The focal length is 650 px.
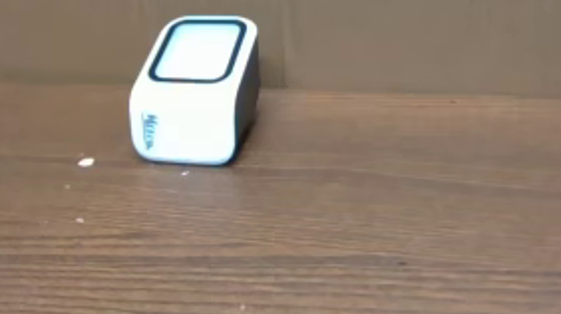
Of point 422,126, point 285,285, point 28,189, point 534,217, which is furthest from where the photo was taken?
point 422,126

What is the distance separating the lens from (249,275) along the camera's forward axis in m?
0.407

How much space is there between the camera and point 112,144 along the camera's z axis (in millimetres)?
579

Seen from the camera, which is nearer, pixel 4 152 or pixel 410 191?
pixel 410 191

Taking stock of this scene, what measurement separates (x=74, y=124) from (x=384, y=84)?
0.307 meters

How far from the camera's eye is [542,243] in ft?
1.366

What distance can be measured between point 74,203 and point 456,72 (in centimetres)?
37.1

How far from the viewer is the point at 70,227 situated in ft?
1.530

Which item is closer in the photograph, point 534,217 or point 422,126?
point 534,217

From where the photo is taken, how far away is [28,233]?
0.462 metres

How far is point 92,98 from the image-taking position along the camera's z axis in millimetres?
677

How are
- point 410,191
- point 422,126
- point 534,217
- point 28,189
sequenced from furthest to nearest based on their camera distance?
point 422,126, point 28,189, point 410,191, point 534,217

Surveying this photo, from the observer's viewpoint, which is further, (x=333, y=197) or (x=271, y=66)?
(x=271, y=66)

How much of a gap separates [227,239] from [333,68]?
0.272 m

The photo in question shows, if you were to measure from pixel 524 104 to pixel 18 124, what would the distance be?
482 mm

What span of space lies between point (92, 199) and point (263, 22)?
25.8cm

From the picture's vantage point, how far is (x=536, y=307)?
0.368 m

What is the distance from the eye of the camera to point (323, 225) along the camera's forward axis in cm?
45.0

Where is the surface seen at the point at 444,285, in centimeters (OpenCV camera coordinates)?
(9.6, 7.5, 38.8)

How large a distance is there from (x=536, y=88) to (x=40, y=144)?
46.6 centimetres

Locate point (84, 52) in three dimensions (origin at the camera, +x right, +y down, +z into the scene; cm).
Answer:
(-21.9, -11.7, 71.2)

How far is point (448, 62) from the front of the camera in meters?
0.621

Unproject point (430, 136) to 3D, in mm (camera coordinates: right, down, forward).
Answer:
(128, -18, 553)
